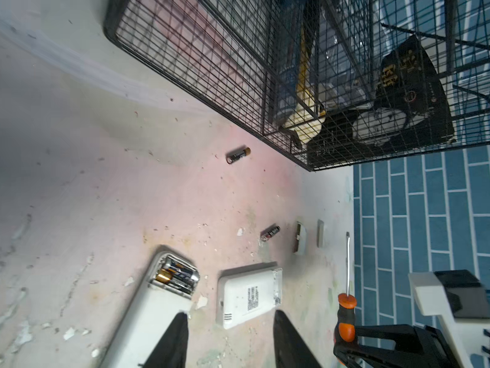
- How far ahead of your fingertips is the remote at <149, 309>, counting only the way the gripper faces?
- 5.8 centimetres.
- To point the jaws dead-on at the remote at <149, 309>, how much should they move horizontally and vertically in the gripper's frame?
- Left 6.5 centimetres, down 6.8 centimetres.
